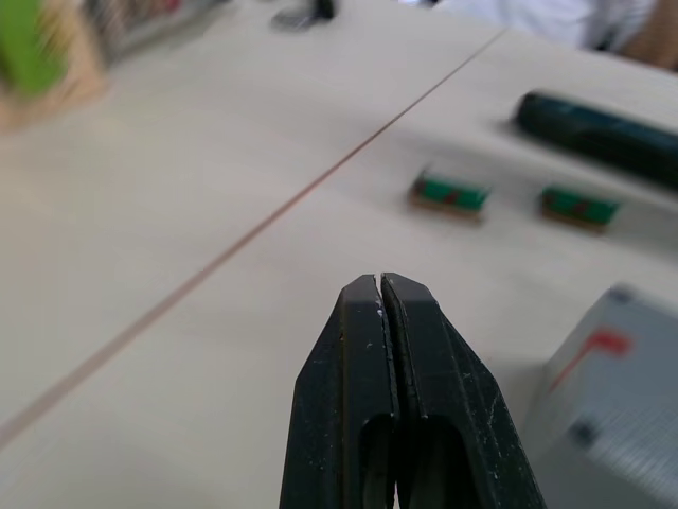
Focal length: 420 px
1. Is pixel [397, 290] nearer to the point the photo was taken from than pixel [645, 318]?
Yes.
2. Is pixel [487, 58] nearer to the point the photo was taken from than pixel [139, 32]?
No.
3. Is pixel [39, 21] nearer to the point the photo was taken from than pixel [610, 329]?
No.
4. Report the depth value at pixel [564, 187]. Report lengths in centimetres. Round it. Don't use digits.
Thirty centimetres.
